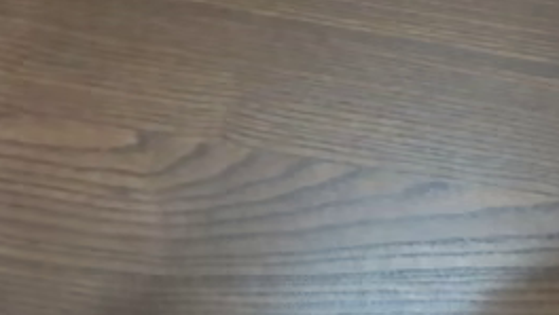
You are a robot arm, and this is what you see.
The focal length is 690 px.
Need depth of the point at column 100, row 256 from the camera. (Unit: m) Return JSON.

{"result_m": 0.398}

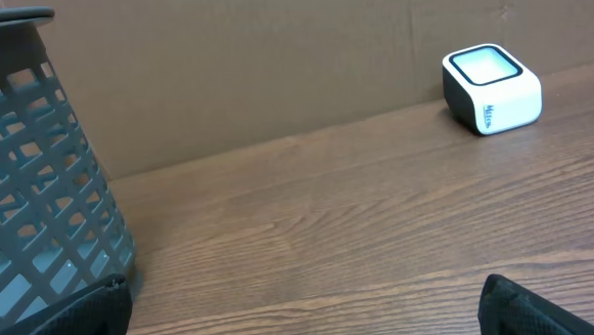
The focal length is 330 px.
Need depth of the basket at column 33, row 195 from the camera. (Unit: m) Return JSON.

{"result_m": 0.244}

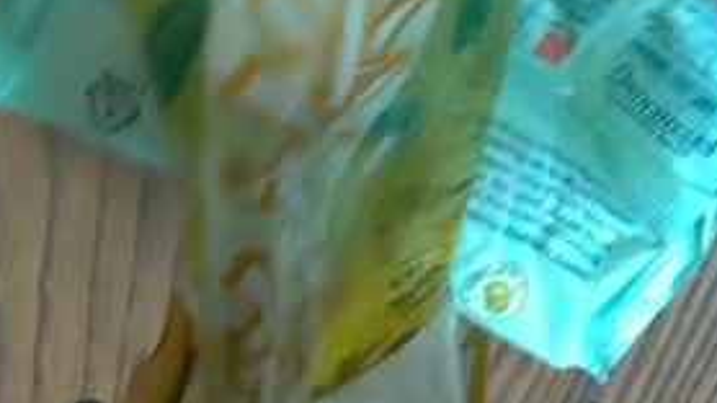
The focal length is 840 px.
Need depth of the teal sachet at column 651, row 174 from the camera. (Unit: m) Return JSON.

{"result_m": 0.125}

